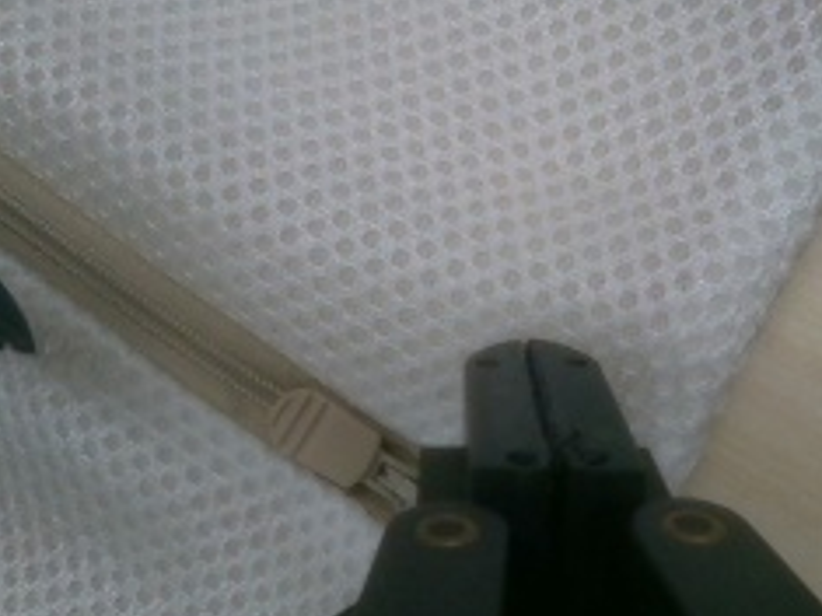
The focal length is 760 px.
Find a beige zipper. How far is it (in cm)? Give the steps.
Position in the image: (68, 285)
Opposite edges: (36, 268), (79, 208)
Size in the image = sqrt((79 - 36)^2 + (268 - 208)^2) = 74 px
Physical size: about 1.3 cm
Distance from the camera = focal length * physical size / size in the image = 760 * 1.3 / 74 = 13.4 cm
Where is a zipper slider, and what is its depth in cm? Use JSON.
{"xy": [330, 442], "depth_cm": 11.5}
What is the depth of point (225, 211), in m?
0.122
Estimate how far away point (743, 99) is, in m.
0.105
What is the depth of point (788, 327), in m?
0.104
